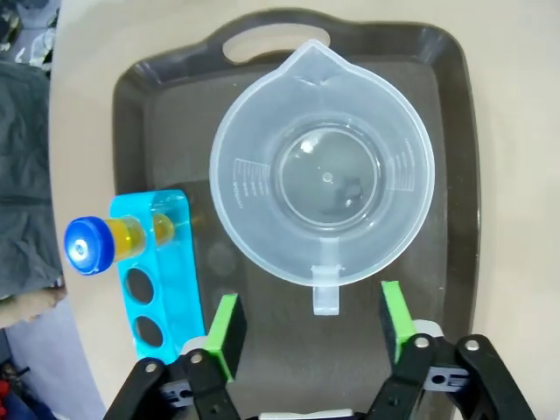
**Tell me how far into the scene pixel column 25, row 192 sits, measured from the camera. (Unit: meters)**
0.315

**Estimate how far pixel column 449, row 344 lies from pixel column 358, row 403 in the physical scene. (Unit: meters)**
0.214

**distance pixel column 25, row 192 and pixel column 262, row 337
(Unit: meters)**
0.345

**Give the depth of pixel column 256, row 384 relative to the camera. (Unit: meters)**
0.274

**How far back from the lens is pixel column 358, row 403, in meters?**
0.260

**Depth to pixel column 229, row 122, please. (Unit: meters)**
0.131

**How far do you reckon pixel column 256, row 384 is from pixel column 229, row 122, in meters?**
0.247

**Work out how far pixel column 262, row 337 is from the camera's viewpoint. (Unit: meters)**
0.266

